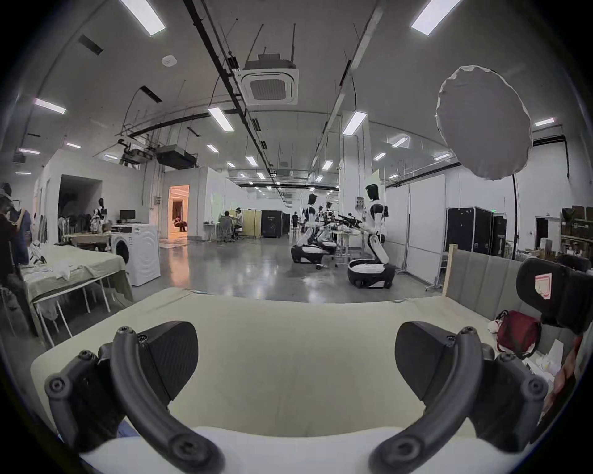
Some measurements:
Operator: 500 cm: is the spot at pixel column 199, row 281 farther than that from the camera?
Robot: no
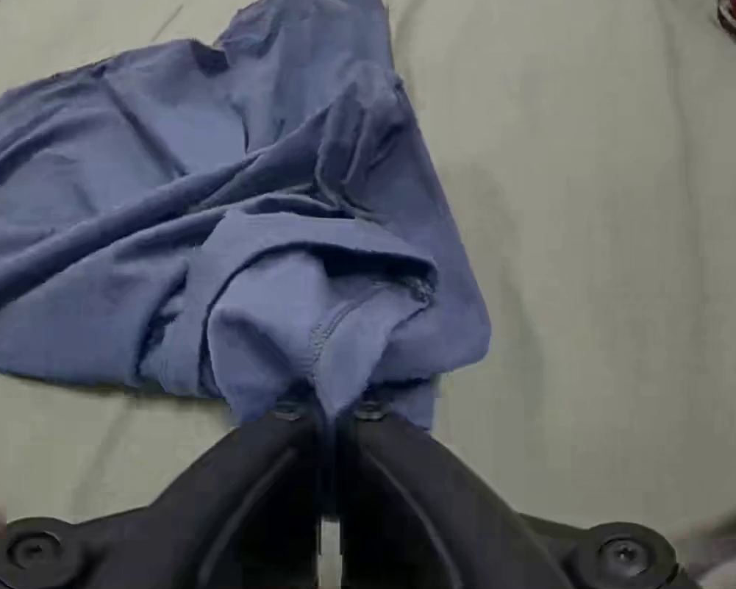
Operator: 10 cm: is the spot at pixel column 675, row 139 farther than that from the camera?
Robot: yes
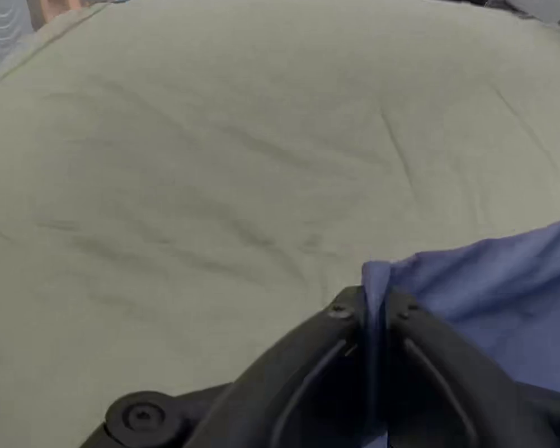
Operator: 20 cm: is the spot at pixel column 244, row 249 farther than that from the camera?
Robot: yes
